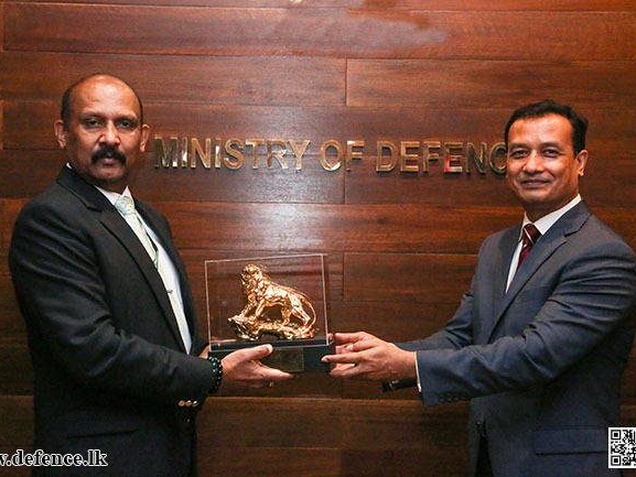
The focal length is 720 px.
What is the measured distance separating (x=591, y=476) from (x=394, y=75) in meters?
1.59

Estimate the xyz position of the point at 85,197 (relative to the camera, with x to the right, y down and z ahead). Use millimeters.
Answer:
(-652, -114, 2004)

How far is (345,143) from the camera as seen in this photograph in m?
2.80

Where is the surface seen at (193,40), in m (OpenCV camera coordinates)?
(-0.48, -0.77, 2.78)

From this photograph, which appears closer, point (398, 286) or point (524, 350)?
point (524, 350)

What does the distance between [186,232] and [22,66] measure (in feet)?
2.97

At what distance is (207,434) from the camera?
9.26ft

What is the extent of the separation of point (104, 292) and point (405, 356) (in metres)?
0.87

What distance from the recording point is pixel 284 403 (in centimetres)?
283

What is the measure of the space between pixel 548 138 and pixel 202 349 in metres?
1.27

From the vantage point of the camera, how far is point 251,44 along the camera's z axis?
109 inches

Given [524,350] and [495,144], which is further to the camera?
[495,144]

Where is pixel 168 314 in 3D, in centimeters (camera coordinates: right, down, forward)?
(-42, 21, 201)

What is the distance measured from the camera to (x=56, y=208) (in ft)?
6.25

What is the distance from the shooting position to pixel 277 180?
9.18ft

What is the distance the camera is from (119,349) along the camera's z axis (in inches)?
72.2

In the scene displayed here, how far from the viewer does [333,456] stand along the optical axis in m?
2.84

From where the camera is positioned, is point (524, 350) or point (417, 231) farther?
point (417, 231)

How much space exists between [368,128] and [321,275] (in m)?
0.84

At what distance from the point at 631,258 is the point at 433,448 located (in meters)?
1.19

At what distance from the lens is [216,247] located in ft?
9.20
